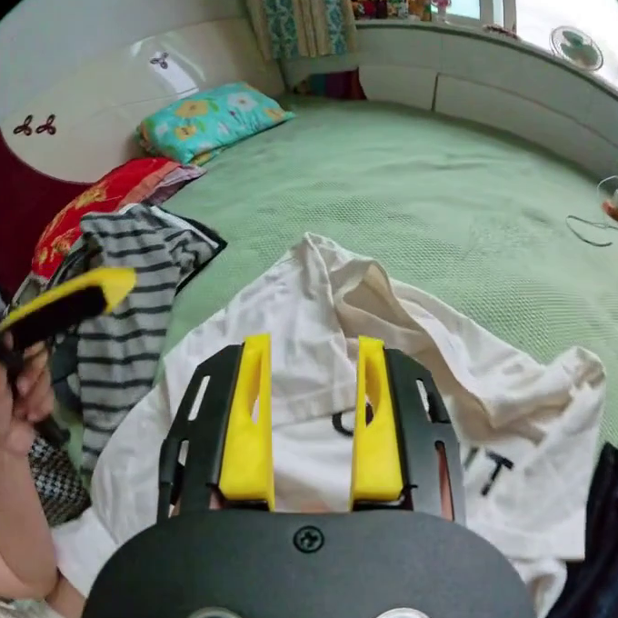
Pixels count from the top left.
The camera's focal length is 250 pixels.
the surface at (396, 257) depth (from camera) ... 0.408 m
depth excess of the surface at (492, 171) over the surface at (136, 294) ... 0.222 m
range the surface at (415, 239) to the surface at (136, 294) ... 0.506 m
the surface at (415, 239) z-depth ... 0.433 m
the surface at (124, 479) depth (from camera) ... 0.265 m
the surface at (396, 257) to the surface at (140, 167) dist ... 0.960 m
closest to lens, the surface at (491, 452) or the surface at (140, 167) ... the surface at (491, 452)
